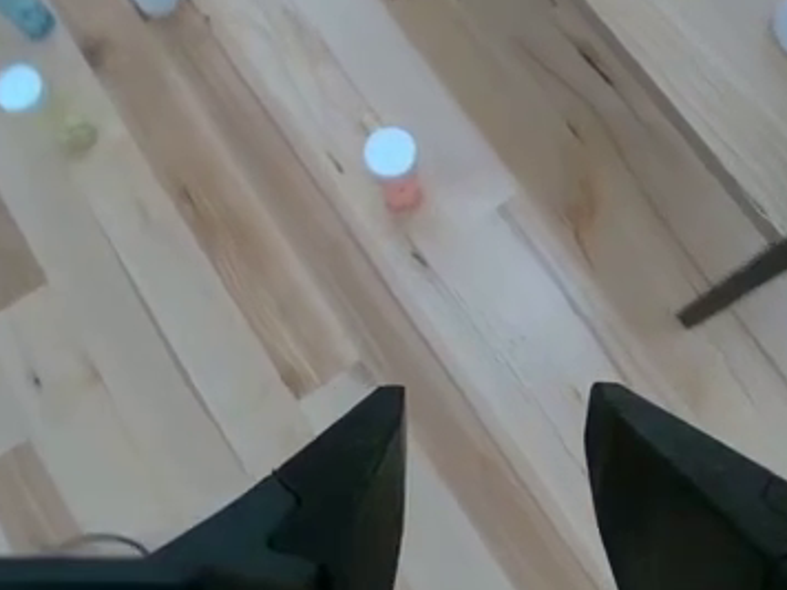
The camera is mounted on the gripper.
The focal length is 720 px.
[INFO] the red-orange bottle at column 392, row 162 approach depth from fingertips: 26.7 cm.
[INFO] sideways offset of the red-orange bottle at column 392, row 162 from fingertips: 2.9 cm left.
